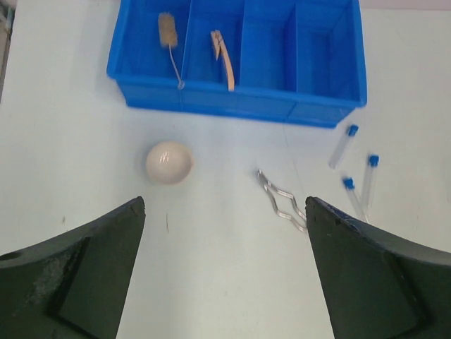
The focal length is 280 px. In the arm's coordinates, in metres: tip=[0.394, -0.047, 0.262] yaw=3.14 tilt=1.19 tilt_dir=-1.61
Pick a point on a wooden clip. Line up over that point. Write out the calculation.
Wooden clip: at (224, 58)
Spot straight below the gripper: (211, 237)
Gap right in the image: about 0.014 m
Gap up in the image: about 0.241 m
Image right, in the arm's axes = (cos(yaw), sin(yaw)) = (cos(3.14), sin(3.14)) = (-1.000, 0.002)
Image up, in the arm's axes = (-sin(yaw), cos(yaw)) = (-0.002, -1.000)
Move = gap right * image right + gap up * image up = 0.014 * (-1.000, 0.002) + 0.241 * (-0.002, -1.000) = (-0.014, -0.241) m
New position = tip + move = (0.394, -0.047) + (-0.014, -0.241) = (0.380, -0.288) m
Length of the move = sqrt((-0.014)^2 + (-0.241)^2) = 0.241 m
Lined up before moving (within 0.02 m)? 0.241 >= 0.02, so no
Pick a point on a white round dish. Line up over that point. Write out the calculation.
White round dish: at (169, 162)
Spot straight below the gripper: (211, 237)
Gap right in the image: about -0.063 m
Gap up in the image: about 0.107 m
Image right, in the arm's axes = (cos(yaw), sin(yaw)) = (cos(3.14), sin(3.14)) = (-1.000, 0.002)
Image up, in the arm's axes = (-sin(yaw), cos(yaw)) = (-0.002, -1.000)
Move = gap right * image right + gap up * image up = -0.063 * (-1.000, 0.002) + 0.107 * (-0.002, -1.000) = (0.063, -0.107) m
New position = tip + move = (0.394, -0.047) + (0.063, -0.107) = (0.457, -0.154) m
Length of the move = sqrt(0.063^2 + (-0.107)^2) = 0.124 m
Lined up before moving (within 0.02 m)? 0.124 >= 0.02, so no
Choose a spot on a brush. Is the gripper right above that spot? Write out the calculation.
Brush: at (168, 32)
Spot straight below the gripper: (211, 237)
Gap right in the image: about -0.071 m
Gap up in the image: about 0.302 m
Image right, in the arm's axes = (cos(yaw), sin(yaw)) = (cos(3.14), sin(3.14)) = (-1.000, 0.002)
Image up, in the arm's axes = (-sin(yaw), cos(yaw)) = (-0.002, -1.000)
Move = gap right * image right + gap up * image up = -0.071 * (-1.000, 0.002) + 0.302 * (-0.002, -1.000) = (0.070, -0.302) m
New position = tip + move = (0.394, -0.047) + (0.070, -0.302) = (0.464, -0.349) m
Length of the move = sqrt(0.070^2 + (-0.302)^2) = 0.310 m
Lined up (within 0.02 m)? 0.310 >= 0.02, so no
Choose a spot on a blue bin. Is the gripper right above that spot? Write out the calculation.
Blue bin: at (232, 107)
Spot straight below the gripper: (211, 237)
Gap right in the image: about 0.029 m
Gap up in the image: about 0.184 m
Image right, in the arm's axes = (cos(yaw), sin(yaw)) = (cos(3.14), sin(3.14)) = (-1.000, 0.002)
Image up, in the arm's axes = (-sin(yaw), cos(yaw)) = (-0.002, -1.000)
Move = gap right * image right + gap up * image up = 0.029 * (-1.000, 0.002) + 0.184 * (-0.002, -1.000) = (-0.029, -0.184) m
New position = tip + move = (0.394, -0.047) + (-0.029, -0.184) = (0.365, -0.231) m
Length of the move = sqrt((-0.029)^2 + (-0.184)^2) = 0.186 m
Lined up (within 0.02 m)? 0.186 >= 0.02, so no
